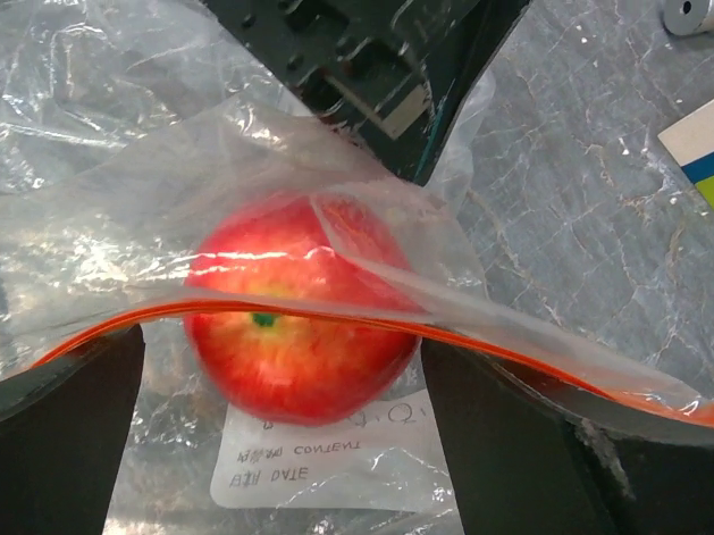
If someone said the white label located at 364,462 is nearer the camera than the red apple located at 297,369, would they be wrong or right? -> wrong
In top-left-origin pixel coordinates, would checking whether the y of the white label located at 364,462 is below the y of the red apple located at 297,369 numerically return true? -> no
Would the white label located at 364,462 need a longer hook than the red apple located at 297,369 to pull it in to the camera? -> yes
